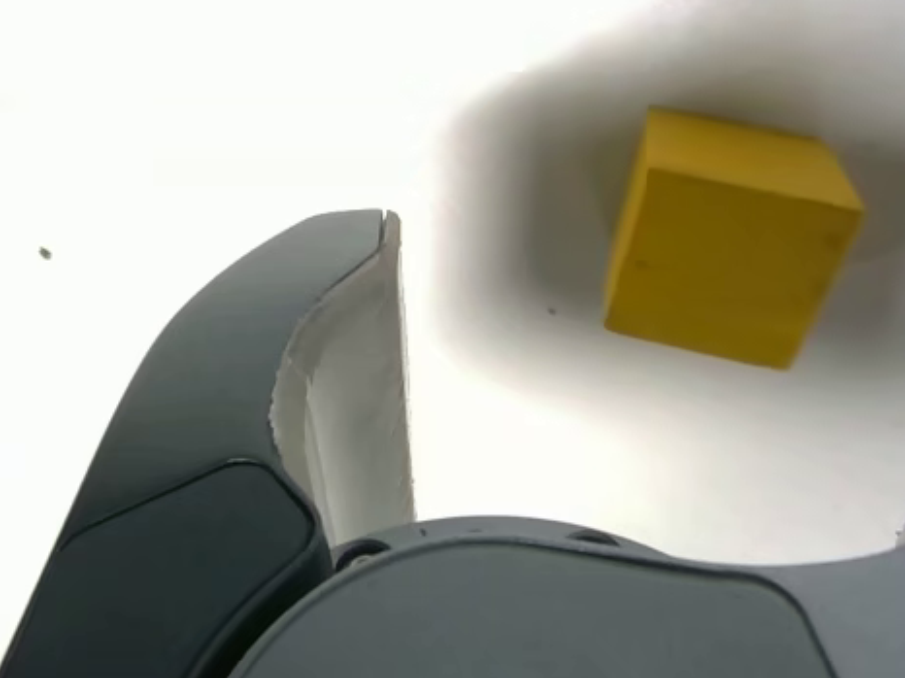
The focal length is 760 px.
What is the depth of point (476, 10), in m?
0.179
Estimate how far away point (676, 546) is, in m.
0.252
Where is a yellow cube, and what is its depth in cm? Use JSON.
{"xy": [740, 214], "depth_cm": 15.0}
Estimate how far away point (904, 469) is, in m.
0.213
